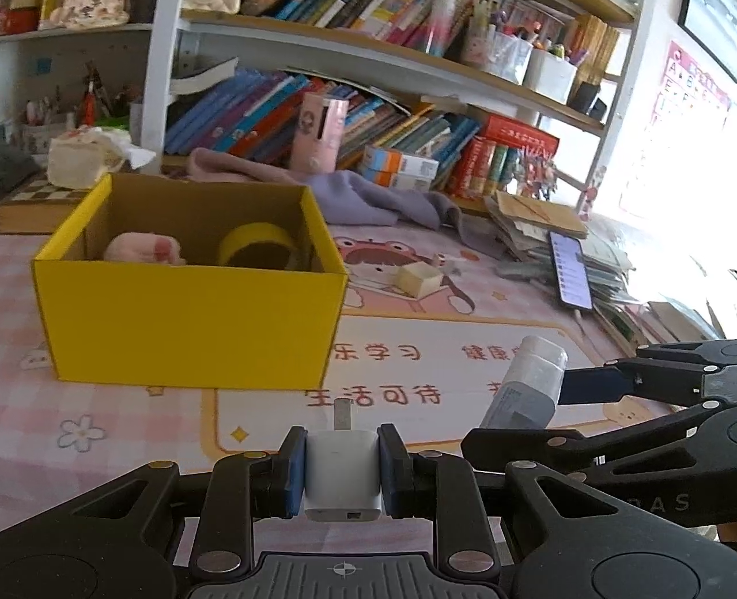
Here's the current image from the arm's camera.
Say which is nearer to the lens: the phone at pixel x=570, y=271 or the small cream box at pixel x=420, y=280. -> small cream box
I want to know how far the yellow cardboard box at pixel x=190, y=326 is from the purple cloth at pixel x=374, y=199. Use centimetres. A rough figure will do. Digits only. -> 52
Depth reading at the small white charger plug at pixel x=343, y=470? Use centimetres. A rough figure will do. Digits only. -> 12
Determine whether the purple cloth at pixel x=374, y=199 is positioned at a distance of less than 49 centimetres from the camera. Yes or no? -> no
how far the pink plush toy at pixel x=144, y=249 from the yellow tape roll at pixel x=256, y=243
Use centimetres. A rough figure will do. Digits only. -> 11
